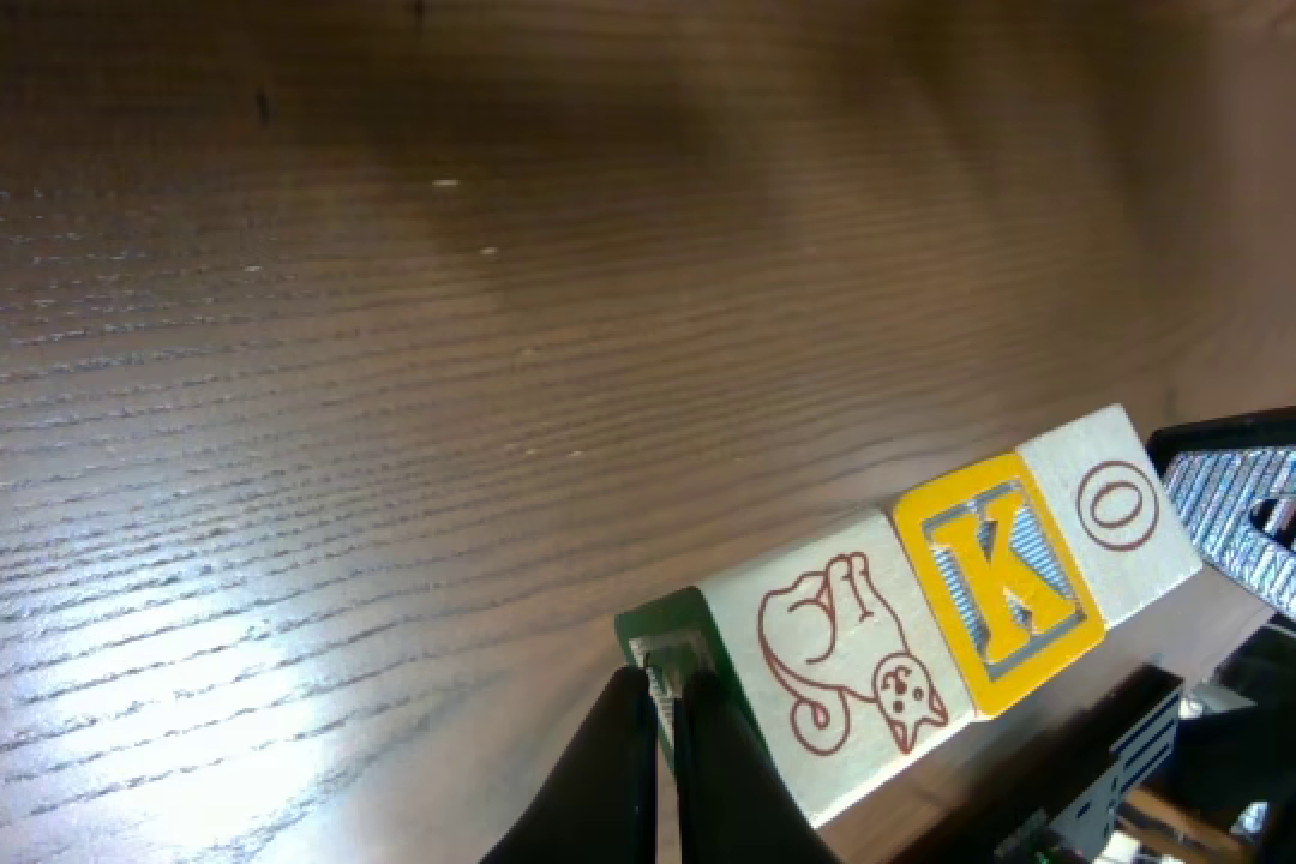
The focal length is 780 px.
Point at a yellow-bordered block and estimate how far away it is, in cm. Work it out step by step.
Location: (1002, 579)
Edges: (950, 474), (1047, 678)
Apparent size = √((1047 - 950)² + (678 - 474)²) = 226 px
Real size ≈ 2.9 cm
Depth = focal length × real size / apparent size = 780 × 2.9 / 226 = 10.0 cm
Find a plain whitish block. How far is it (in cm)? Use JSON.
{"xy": [1086, 459], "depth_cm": 11.2}
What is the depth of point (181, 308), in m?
0.146
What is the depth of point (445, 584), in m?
0.193
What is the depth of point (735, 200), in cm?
21.8
